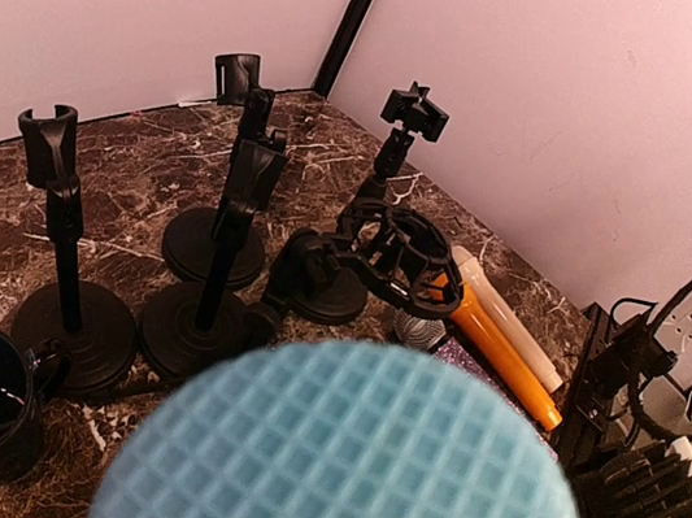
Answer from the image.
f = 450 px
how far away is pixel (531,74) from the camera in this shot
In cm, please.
The camera is 69.1 cm from pixel (531,74).

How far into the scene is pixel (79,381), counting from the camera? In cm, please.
Somewhere near 28.8 cm.

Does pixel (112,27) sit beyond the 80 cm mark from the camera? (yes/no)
No

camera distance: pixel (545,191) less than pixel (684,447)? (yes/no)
No

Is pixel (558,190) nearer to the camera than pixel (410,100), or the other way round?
Pixel (410,100) is closer to the camera.

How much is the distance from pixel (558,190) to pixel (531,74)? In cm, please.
About 21.0 cm.

